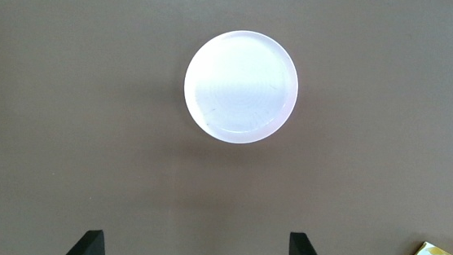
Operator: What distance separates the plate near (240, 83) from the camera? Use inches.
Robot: 20.4 inches.
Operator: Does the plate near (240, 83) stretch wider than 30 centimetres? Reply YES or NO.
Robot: NO.
